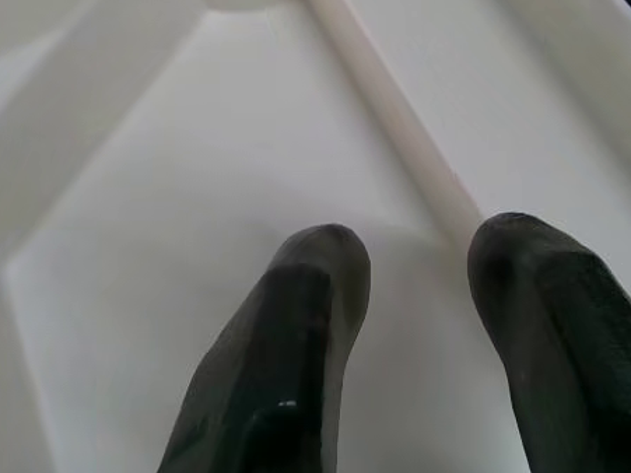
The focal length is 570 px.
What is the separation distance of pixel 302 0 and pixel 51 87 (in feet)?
0.220

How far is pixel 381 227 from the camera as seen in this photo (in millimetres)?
125

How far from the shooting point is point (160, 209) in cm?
13.5

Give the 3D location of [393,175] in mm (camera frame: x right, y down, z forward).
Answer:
(18, -14, 130)

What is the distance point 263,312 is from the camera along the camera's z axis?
0.068 m

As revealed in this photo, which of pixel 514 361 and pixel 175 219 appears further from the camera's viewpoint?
pixel 175 219

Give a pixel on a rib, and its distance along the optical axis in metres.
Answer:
(379, 109), 0.134 metres

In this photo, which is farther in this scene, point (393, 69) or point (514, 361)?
point (393, 69)

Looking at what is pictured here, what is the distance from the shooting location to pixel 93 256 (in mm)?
134

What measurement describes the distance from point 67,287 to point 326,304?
86 millimetres

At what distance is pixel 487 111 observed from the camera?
0.131 m

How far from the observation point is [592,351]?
5.9 centimetres

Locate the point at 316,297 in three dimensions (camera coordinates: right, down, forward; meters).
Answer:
(0.000, 0.007, 0.069)

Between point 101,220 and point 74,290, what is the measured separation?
0.017 meters

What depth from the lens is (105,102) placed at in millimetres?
143

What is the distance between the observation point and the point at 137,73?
146mm

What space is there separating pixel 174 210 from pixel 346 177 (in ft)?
0.134

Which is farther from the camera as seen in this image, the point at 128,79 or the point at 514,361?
the point at 128,79
